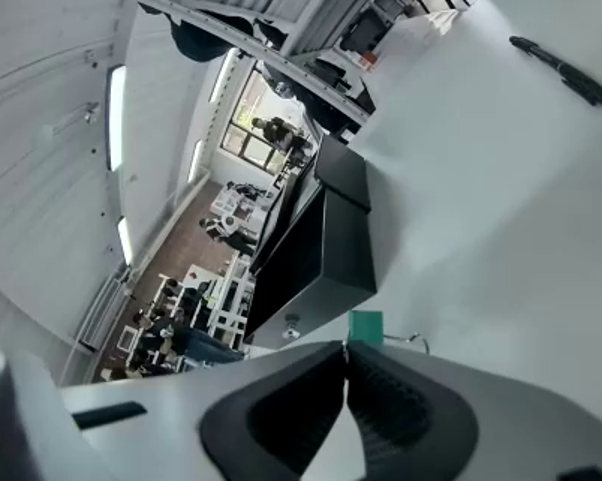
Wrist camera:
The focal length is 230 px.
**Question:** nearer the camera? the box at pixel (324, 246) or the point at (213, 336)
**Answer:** the box at pixel (324, 246)

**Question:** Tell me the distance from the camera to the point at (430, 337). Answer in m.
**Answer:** roughly 0.118 meters

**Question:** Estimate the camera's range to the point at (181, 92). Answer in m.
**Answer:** roughly 3.212 meters

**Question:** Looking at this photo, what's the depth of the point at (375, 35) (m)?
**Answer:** roughly 1.667 meters

